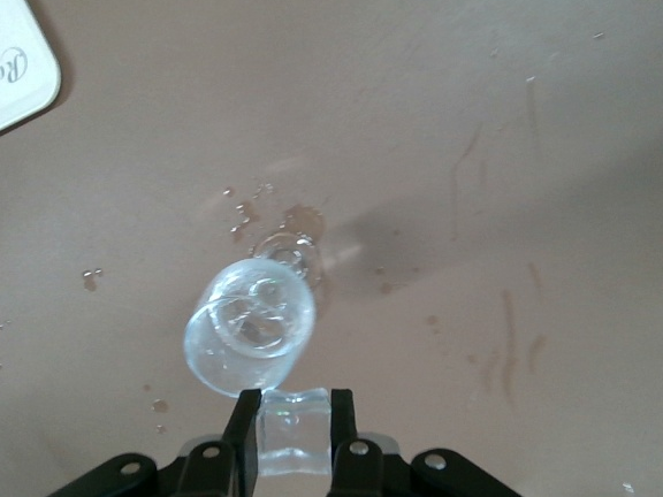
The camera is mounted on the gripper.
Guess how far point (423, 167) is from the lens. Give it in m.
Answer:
Close to 0.417 meters.
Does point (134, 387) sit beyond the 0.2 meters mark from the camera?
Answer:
Yes.
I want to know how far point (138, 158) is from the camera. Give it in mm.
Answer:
Close to 427 millimeters.
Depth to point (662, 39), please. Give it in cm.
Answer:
Close to 38.7 centimeters.
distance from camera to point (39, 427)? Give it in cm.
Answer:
I'd estimate 49.1 centimeters.
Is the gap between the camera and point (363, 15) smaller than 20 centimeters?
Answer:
No.
